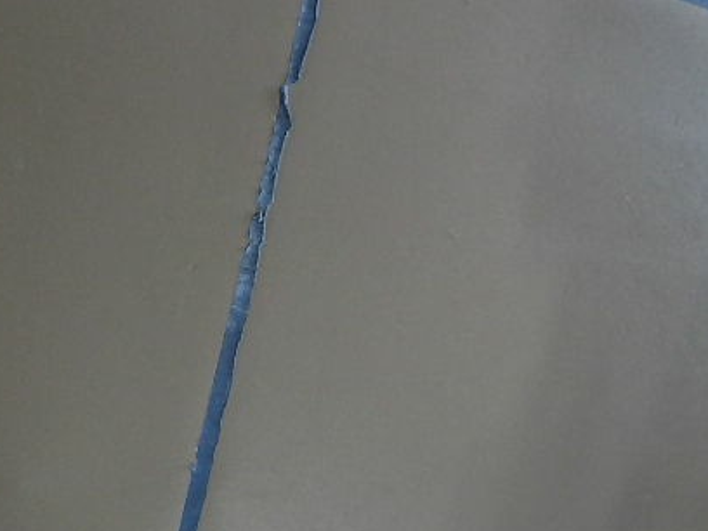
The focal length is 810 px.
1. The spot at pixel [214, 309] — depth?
The camera is separated from the spot at pixel [214, 309] by 41.6 cm.
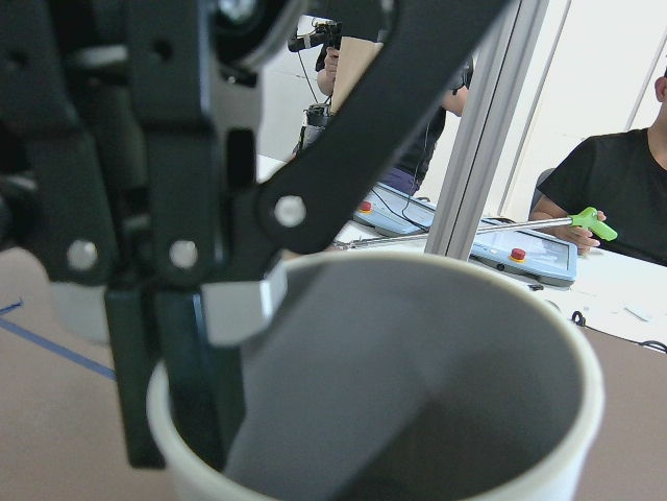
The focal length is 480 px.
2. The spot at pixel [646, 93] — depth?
The camera is separated from the spot at pixel [646, 93] by 214.5 cm.
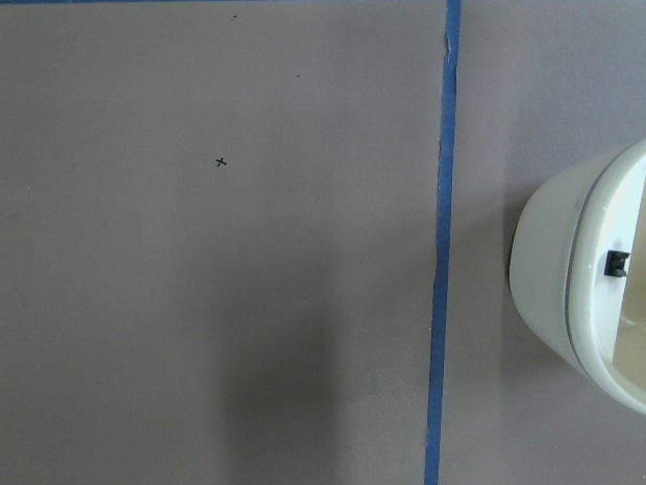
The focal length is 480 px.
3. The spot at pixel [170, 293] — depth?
The camera is separated from the spot at pixel [170, 293] by 37.4 cm.
